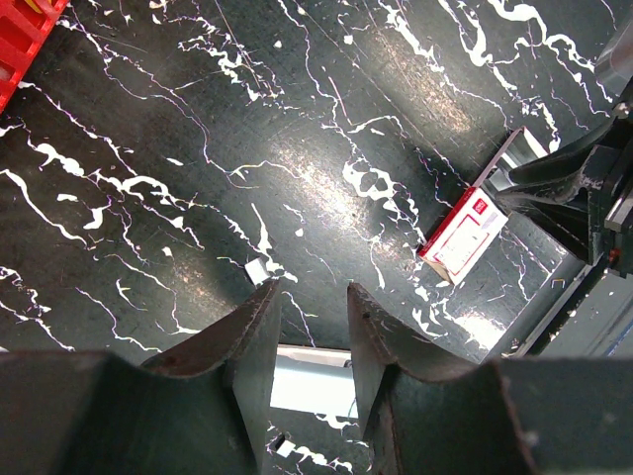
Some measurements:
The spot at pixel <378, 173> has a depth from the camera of 282 mm.
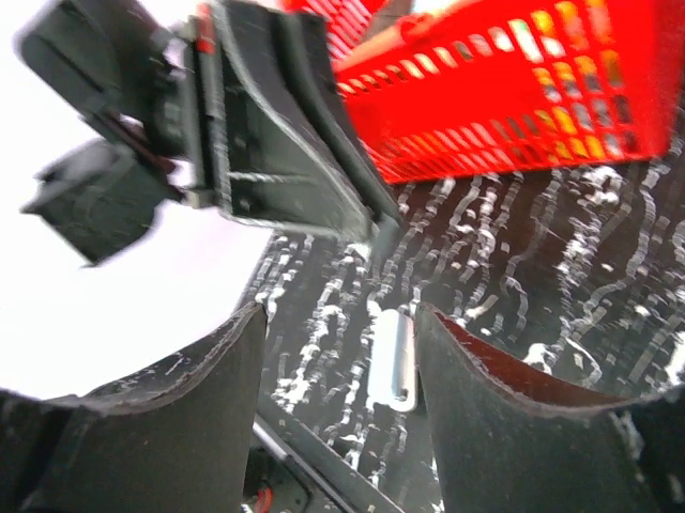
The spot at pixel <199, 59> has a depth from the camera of 197 mm.
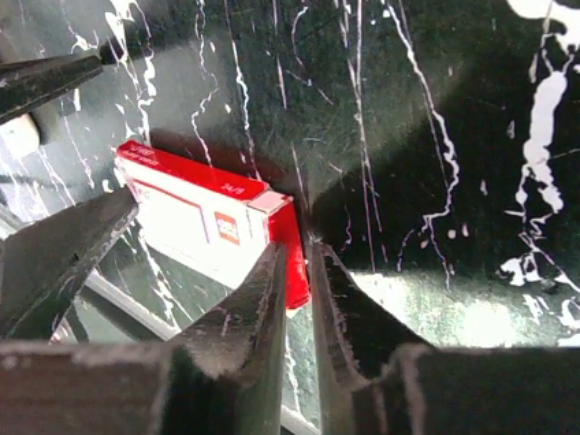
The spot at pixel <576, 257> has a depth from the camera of 97 mm.
